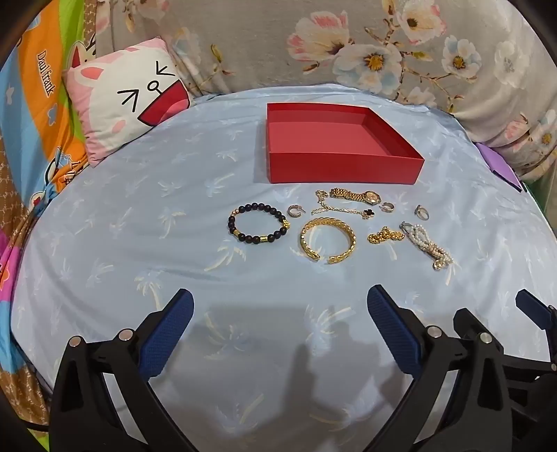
* **farther from viewpoint the spot at (280, 245) vs the spot at (203, 58):** The spot at (203, 58).
* **camera-to-spot at (139, 175) distance:** 32.6 centimetres.
* **farther from viewpoint the spot at (211, 347) vs the spot at (406, 150):** The spot at (406, 150).
* **farther item, the spot at (238, 282) vs the spot at (350, 108):** The spot at (350, 108).
* **the spot at (406, 150) distance from the spot at (238, 282):** 34.1 centimetres.
* **Euclidean the spot at (211, 347)–the spot at (280, 245):** 12.3 centimetres.
